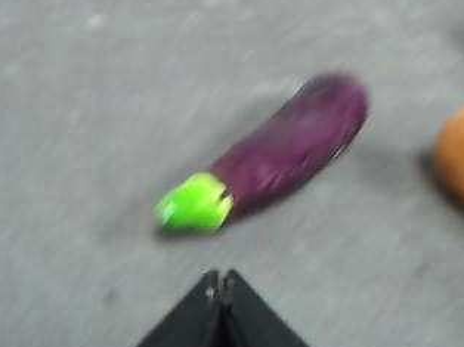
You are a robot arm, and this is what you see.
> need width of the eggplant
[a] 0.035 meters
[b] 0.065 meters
[a] 0.035 meters
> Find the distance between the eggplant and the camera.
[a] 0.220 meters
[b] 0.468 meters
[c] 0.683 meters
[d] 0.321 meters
[d] 0.321 meters
